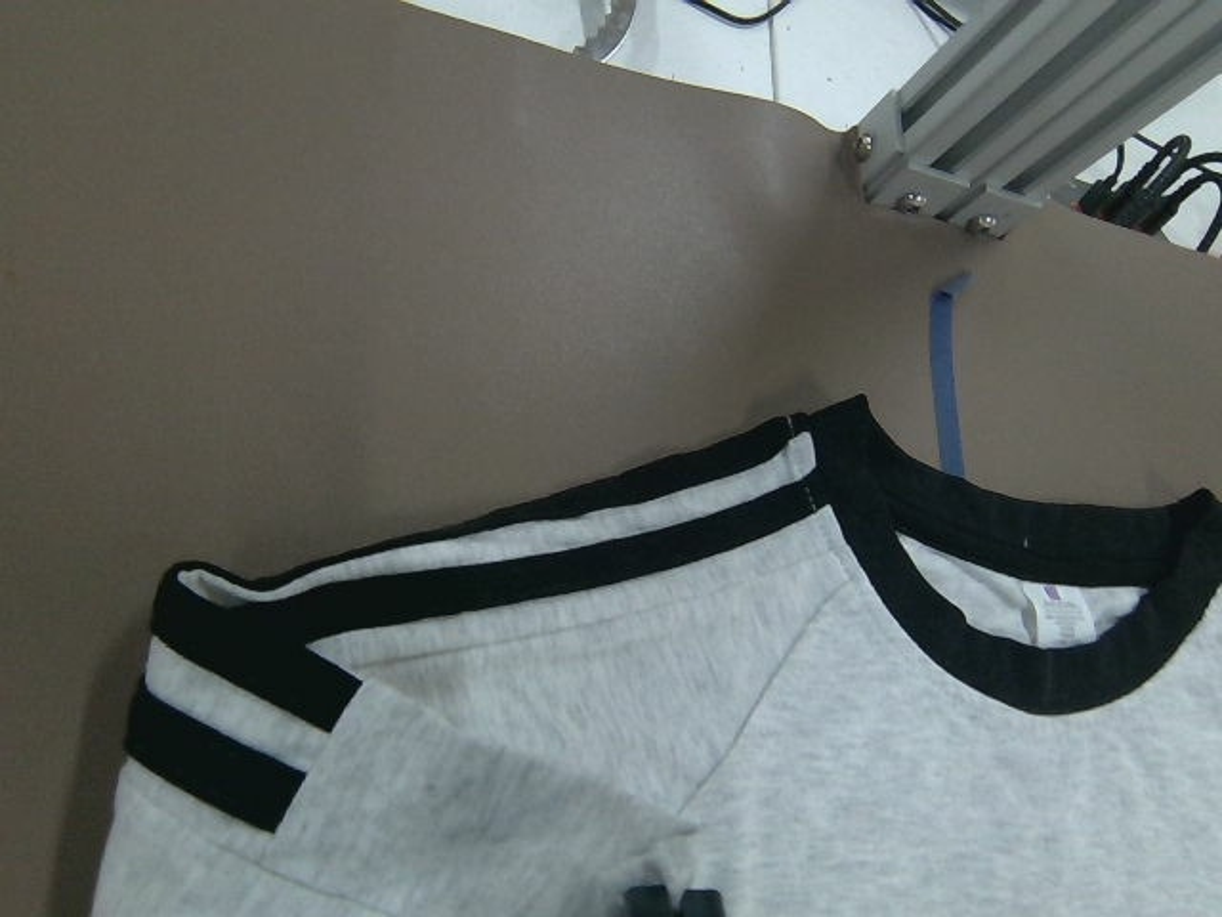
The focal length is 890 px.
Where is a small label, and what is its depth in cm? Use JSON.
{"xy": [1062, 612], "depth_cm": 29.8}
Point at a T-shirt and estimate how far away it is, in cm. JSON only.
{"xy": [791, 669], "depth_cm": 25.4}
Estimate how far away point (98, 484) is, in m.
0.203
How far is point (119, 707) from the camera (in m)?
0.192
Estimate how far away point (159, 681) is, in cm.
18.2
